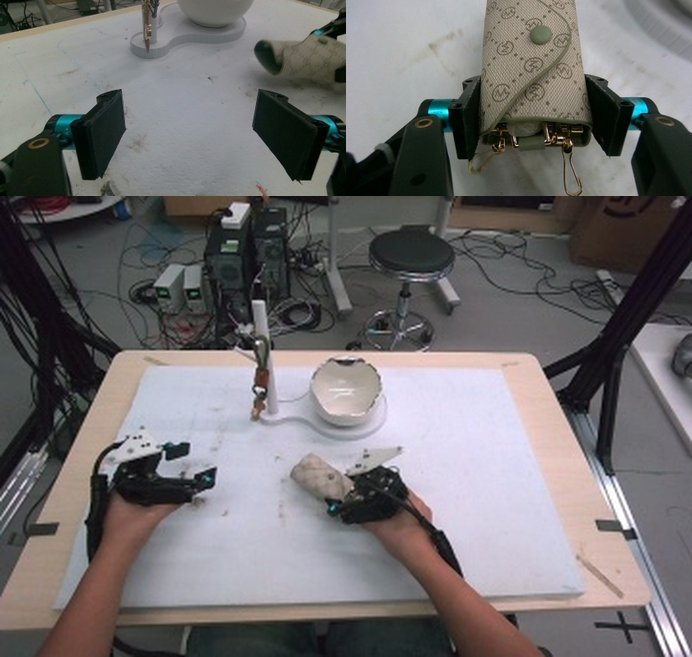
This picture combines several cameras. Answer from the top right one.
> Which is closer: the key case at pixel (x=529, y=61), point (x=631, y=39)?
the key case at pixel (x=529, y=61)
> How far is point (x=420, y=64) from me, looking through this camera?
Estimated at 0.140 meters.
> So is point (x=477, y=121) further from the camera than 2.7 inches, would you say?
yes
